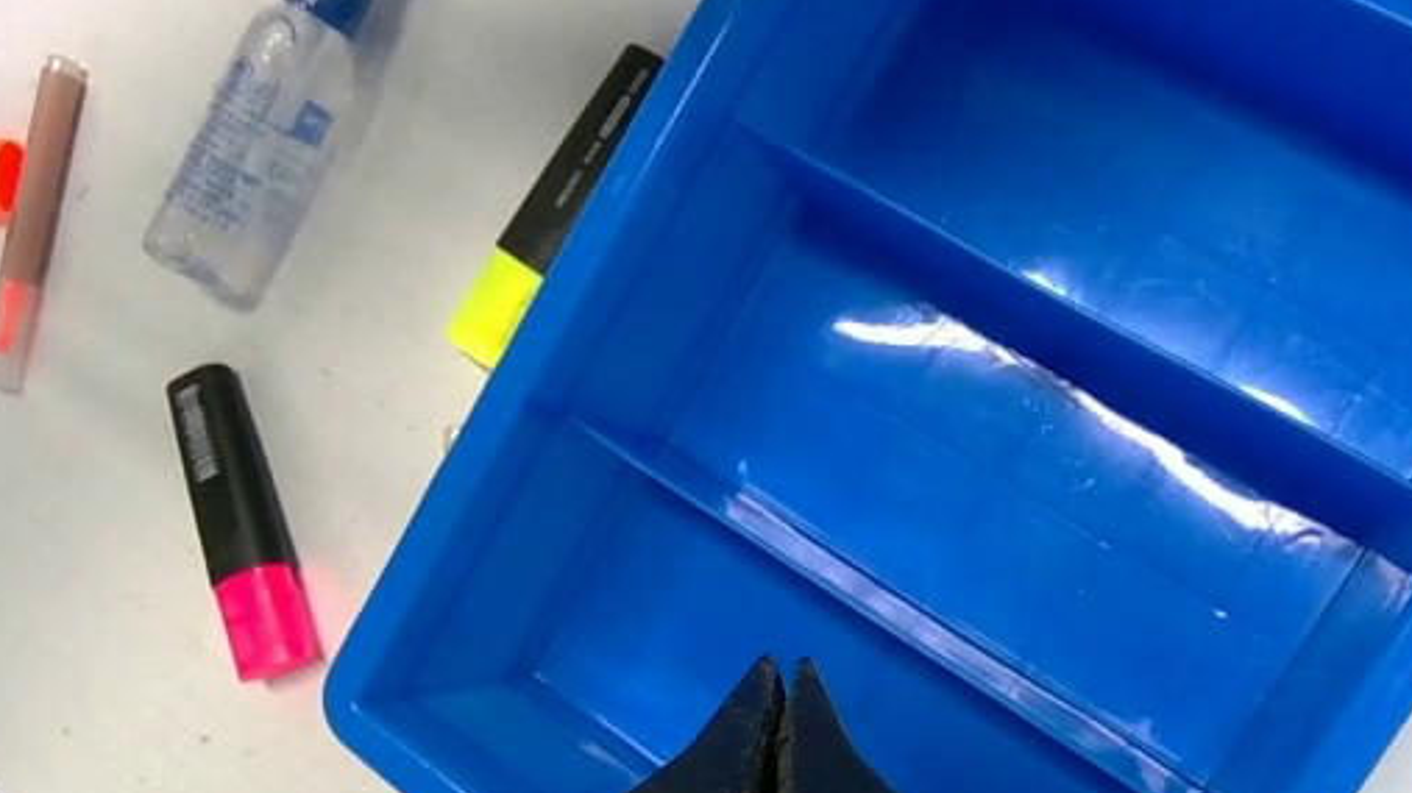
the pink highlighter long side (cm) = 10.5
width of the pink highlighter in scene (cm) = 2.6
the blue tray compared to the pink highlighter, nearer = blue tray
